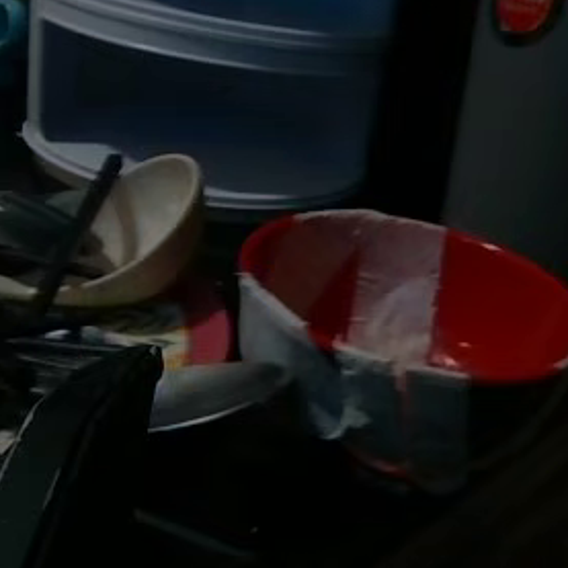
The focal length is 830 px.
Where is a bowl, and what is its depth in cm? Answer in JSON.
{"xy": [425, 337], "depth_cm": 35.5}
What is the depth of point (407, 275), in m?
0.357
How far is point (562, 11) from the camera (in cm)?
39.9
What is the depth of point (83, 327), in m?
0.316
